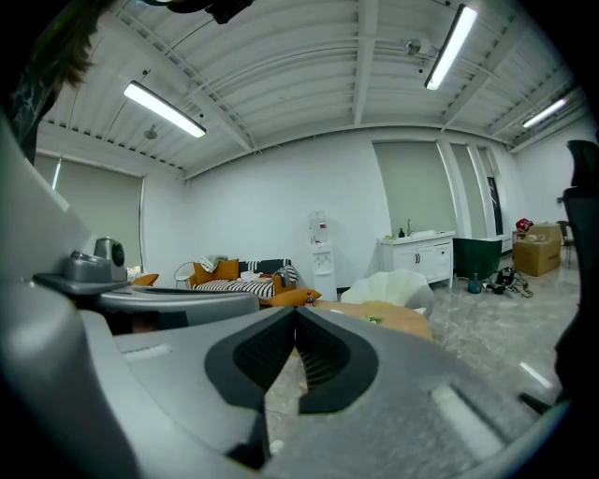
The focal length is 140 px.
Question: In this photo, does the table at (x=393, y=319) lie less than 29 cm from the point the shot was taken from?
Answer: no

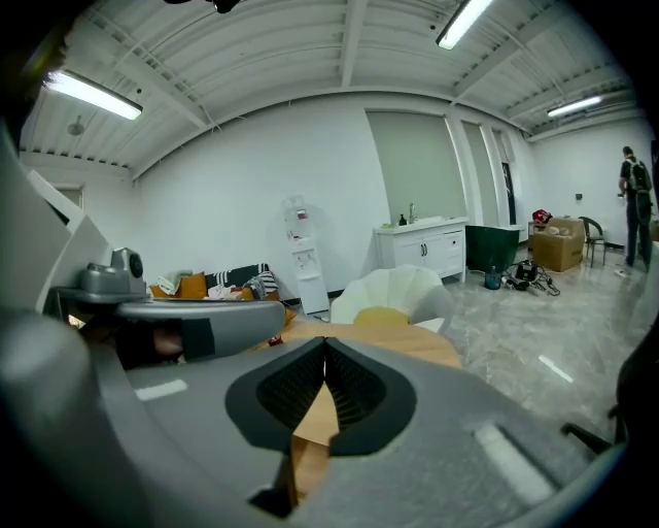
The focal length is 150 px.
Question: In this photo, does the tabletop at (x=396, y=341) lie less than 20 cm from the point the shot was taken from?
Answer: no

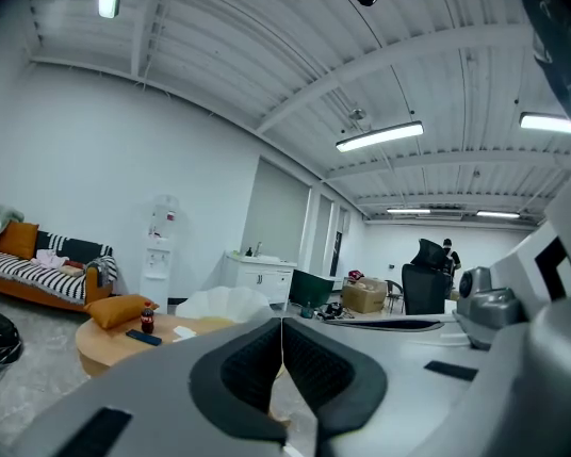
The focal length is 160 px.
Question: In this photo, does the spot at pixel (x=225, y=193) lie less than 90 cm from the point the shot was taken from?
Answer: no

